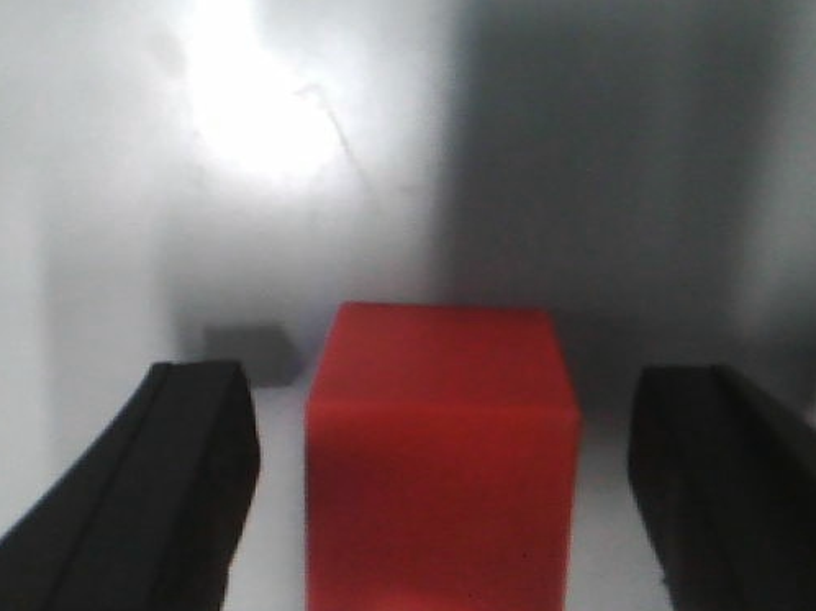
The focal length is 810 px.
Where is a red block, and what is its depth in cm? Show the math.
Location: (441, 413)
Endpoints: (307, 465), (575, 465)
Size in pixels = 575 - 307 = 268 px
True size ≈ 3.5 cm
Distance = focal length * true size / size in pixels = 810 * 3.5 / 268 = 10.6 cm
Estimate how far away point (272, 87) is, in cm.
13.9
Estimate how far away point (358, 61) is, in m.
0.138
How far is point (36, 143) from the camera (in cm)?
14.5
